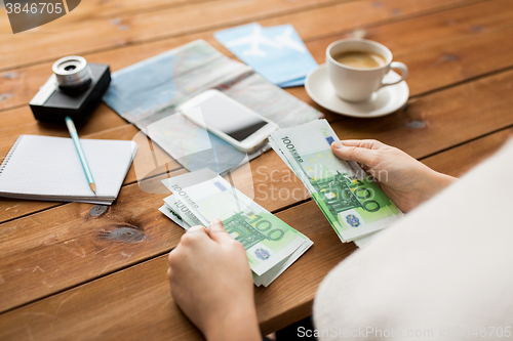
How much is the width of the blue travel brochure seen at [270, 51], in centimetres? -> Probably around 8.2 cm.
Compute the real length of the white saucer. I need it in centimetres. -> Around 13.4 cm long.
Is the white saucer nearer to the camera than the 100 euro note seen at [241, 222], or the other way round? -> The 100 euro note, by the look of it.
